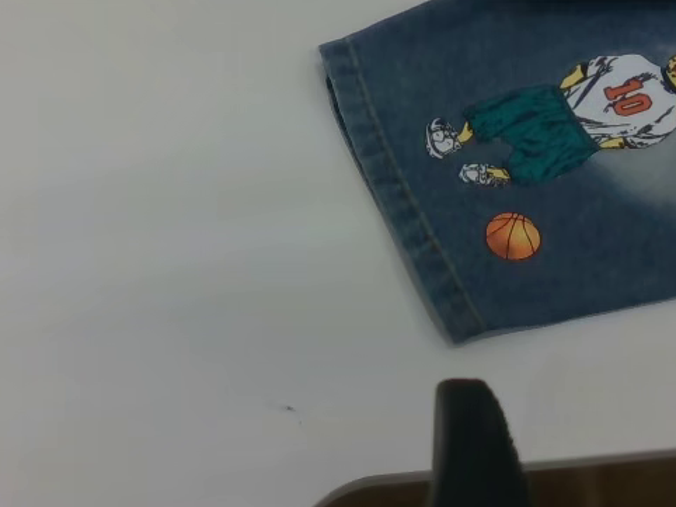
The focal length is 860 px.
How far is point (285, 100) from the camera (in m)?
0.454
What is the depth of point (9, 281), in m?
0.412
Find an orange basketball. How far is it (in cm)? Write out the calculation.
Position in the image: (511, 235)
Edge pixels: (487, 236), (540, 236)
Span in the image = 540 − 487 = 53 px
Actual span ≈ 2.4 cm
Depth = focal length × actual span ÷ span in the image = 860 × 2.4 ÷ 53 = 38.9 cm
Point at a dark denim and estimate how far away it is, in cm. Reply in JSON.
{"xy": [633, 24], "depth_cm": 46.1}
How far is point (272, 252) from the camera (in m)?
0.408
